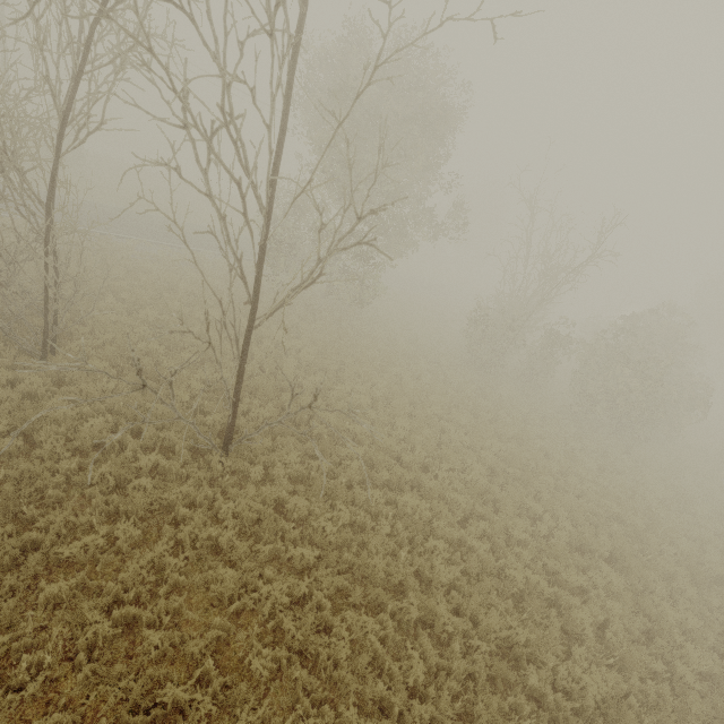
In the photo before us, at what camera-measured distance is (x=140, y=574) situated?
6355 millimetres

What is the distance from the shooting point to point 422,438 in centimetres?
1272

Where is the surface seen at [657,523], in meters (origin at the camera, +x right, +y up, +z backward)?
(10.98, -5.98, -13.44)

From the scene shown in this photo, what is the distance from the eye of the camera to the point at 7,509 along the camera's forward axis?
629cm

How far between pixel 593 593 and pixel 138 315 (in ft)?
54.4

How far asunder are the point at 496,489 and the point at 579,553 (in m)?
2.77

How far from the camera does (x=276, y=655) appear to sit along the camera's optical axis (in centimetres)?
582

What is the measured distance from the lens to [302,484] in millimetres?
8672

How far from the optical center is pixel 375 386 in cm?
1505

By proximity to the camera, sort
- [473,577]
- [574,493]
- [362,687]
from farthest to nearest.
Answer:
[574,493]
[473,577]
[362,687]

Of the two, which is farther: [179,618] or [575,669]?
[575,669]

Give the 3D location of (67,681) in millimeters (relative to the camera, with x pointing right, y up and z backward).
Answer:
(-4007, -4345, -4922)

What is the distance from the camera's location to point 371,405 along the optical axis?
13.7 meters

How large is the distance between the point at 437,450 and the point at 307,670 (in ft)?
26.4

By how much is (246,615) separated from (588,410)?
19.3 metres

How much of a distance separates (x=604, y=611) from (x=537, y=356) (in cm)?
1393

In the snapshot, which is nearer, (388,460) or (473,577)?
(473,577)

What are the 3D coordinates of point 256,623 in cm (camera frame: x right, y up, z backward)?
(-184, -455, -629)

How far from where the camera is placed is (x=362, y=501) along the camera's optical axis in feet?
30.7

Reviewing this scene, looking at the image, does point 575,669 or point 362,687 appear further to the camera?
point 575,669

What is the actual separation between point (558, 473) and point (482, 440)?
3435mm

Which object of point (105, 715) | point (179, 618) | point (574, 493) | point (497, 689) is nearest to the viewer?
point (105, 715)

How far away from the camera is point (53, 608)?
5551 millimetres
